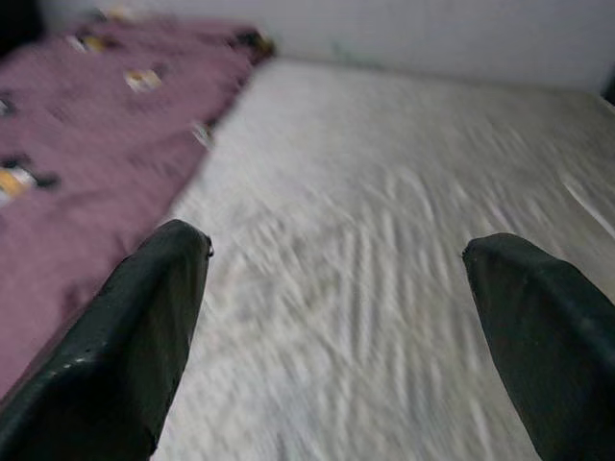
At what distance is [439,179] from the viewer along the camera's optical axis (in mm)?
794

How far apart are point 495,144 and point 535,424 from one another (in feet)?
3.179

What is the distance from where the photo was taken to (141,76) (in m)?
0.995

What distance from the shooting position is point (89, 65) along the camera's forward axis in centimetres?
102.1

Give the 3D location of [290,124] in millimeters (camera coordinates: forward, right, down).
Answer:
(923, -36, -244)

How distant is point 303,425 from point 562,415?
386 millimetres

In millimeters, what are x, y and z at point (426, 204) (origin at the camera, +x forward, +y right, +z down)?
(724, 221, -45)

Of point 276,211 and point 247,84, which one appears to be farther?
point 247,84

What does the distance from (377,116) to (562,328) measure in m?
0.979

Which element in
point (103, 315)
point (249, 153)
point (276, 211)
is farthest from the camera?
point (249, 153)

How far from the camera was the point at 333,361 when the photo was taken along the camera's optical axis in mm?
467

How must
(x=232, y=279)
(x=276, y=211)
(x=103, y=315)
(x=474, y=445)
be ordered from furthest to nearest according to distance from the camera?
1. (x=276, y=211)
2. (x=232, y=279)
3. (x=474, y=445)
4. (x=103, y=315)

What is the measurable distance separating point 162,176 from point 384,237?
40.0 cm

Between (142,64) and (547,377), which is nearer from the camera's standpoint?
(547,377)

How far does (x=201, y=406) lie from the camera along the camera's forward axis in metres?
0.417

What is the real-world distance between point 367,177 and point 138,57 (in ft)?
2.464

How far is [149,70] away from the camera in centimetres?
102.0

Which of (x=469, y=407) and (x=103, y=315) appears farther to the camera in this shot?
(x=469, y=407)

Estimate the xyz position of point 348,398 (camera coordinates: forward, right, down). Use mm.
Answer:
(435, 47, 188)

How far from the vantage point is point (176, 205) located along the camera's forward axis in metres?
0.667

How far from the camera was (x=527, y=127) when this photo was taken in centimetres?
100.9

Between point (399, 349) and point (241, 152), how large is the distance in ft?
1.685

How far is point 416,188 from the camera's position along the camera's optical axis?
760 millimetres
